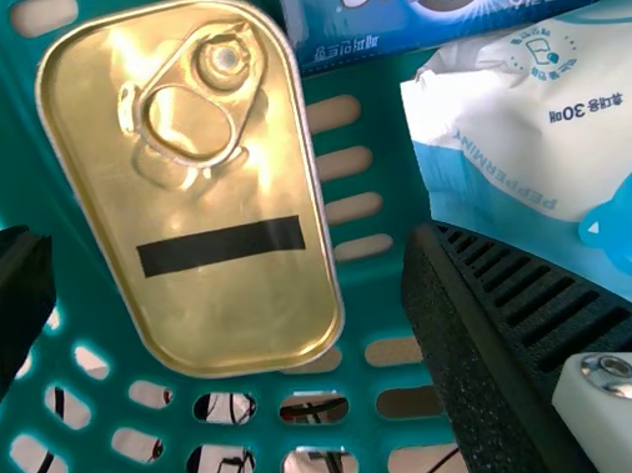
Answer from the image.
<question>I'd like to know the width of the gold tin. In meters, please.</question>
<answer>approx. 0.056 m</answer>
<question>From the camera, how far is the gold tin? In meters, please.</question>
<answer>approx. 0.104 m</answer>
